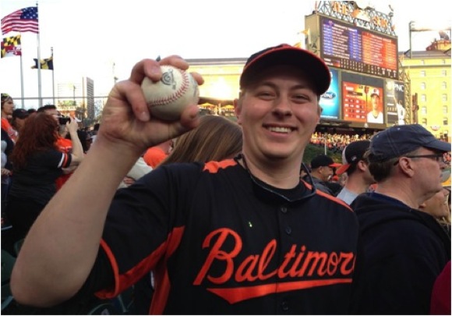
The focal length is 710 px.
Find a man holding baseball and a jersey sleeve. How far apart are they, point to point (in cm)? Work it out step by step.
Man holding baseball: pixel (201, 208), depth ≈ 145.6 cm
Jersey sleeve: pixel (144, 225), depth ≈ 138.9 cm
Gap in the image plane ≈ 11.2 cm
Depth gap = 145.6 - 138.9 = 6.7 cm
Straight-line distance = sqrt(gap in the image plane^2 + depth gap^2) = sqrt(11.2^2 + 6.7^2) = 13.1 cm
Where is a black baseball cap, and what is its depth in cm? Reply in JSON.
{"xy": [287, 59], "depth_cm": 158.0}
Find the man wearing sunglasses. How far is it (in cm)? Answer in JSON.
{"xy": [401, 222], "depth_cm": 193.6}
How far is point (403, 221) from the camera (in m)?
1.940
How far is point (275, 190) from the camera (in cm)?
155.4
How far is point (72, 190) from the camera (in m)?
1.260
